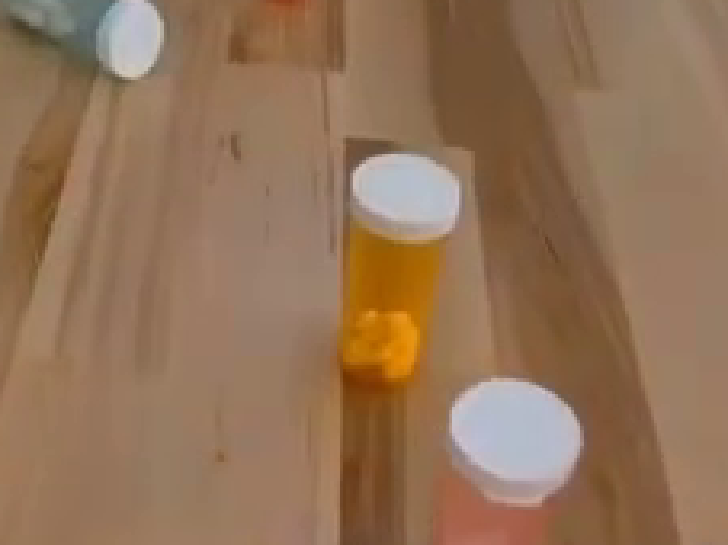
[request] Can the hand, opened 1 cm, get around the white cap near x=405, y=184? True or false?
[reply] false
